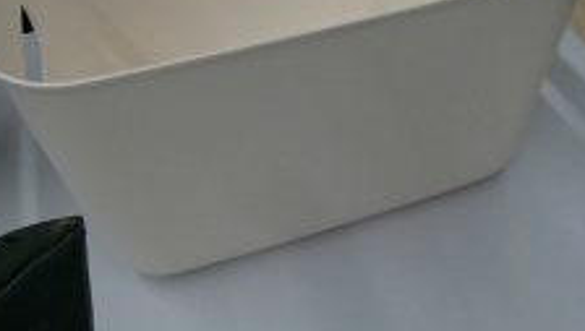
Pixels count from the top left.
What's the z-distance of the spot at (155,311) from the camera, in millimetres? It's 299 mm away.
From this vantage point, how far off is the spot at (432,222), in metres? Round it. It's roughly 0.33 m from the lens.
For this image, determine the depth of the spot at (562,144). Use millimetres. Around 363 mm.
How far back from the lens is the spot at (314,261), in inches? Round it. 12 in.
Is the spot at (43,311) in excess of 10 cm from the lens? No.
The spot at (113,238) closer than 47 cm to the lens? Yes.
